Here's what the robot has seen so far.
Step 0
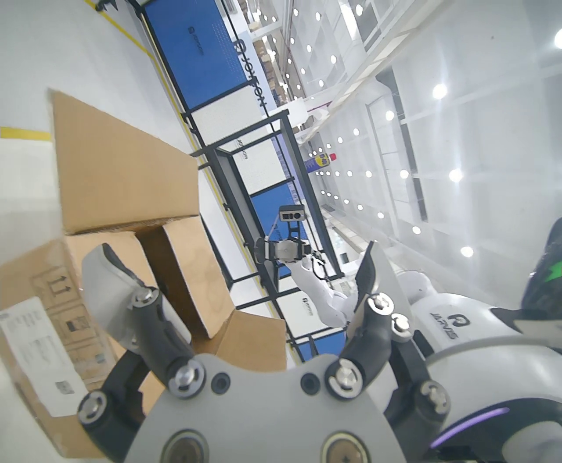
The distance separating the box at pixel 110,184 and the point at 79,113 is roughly 0.07 m.
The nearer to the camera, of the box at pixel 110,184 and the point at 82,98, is the box at pixel 110,184.
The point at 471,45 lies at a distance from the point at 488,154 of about 1.67 m.
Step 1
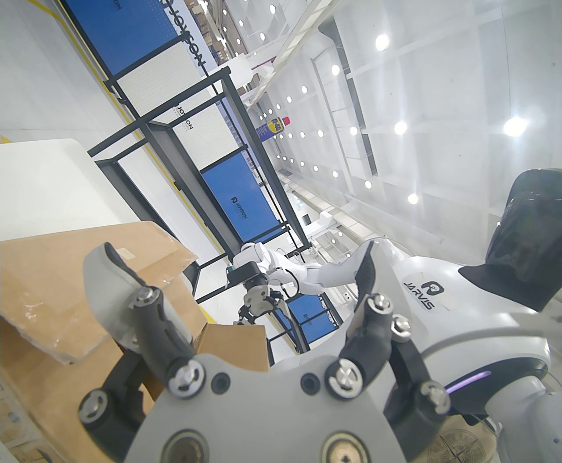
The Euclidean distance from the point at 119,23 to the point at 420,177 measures 5.31 m.
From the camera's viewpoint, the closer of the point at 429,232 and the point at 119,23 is the point at 119,23.
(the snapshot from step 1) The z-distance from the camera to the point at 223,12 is 4.18 m.
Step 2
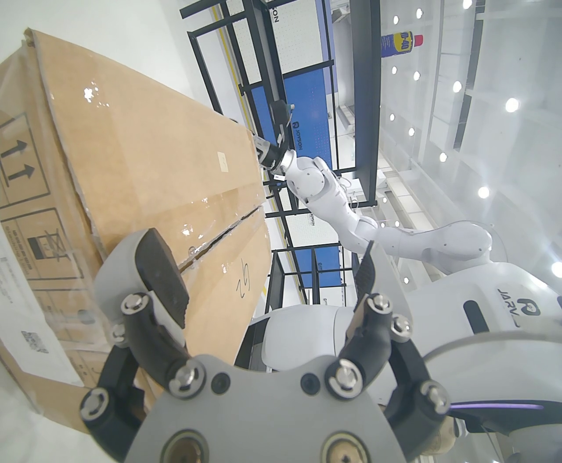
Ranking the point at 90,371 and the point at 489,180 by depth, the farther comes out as the point at 489,180.
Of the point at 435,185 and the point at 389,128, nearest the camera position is the point at 435,185.
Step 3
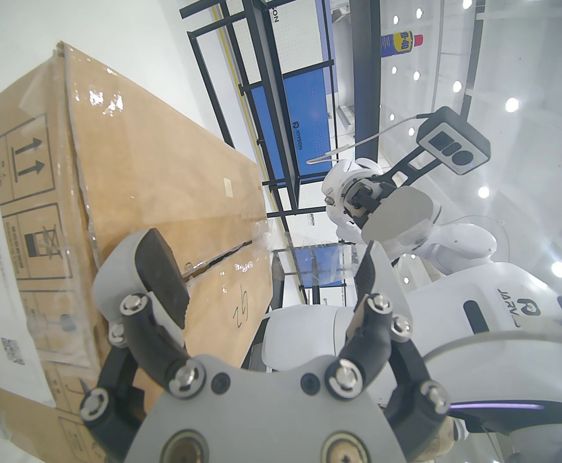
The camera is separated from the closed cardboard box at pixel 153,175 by 0.12 m.
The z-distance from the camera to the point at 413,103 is 4.58 m.
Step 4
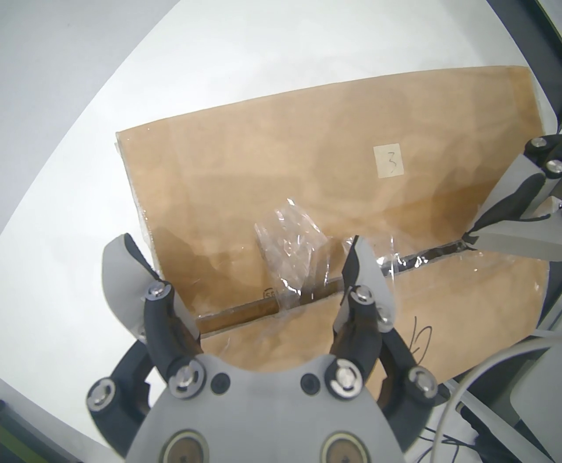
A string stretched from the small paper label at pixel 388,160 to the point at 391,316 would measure 0.10 m.
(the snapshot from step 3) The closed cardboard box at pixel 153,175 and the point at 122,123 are 0.03 m apart.
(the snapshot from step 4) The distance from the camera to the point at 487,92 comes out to 0.13 m.
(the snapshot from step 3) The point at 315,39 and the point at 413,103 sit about 3.72 m from each other.
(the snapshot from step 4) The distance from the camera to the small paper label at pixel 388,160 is 0.13 m.
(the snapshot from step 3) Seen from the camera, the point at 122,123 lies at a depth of 0.10 m.
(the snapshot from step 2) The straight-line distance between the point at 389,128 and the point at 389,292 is 6.56 m.
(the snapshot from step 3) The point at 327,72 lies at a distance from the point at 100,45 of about 2.89 m.
